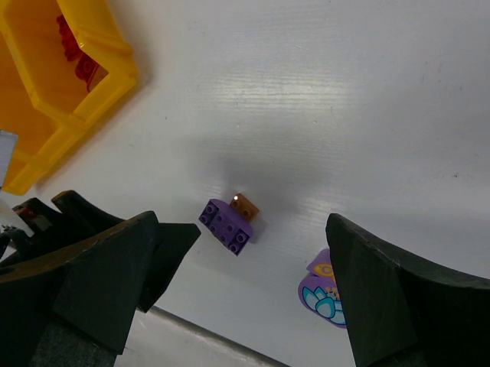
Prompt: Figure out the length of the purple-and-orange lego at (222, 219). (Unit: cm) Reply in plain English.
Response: Physically, the purple-and-orange lego at (222, 219) is about 6.1 cm in length.

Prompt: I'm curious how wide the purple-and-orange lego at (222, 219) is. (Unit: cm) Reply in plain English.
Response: Width-wise, the purple-and-orange lego at (222, 219) comes in at 3.7 cm.

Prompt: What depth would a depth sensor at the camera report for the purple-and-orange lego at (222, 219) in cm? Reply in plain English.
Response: The purple-and-orange lego at (222, 219) sits 33.3 cm from the camera.

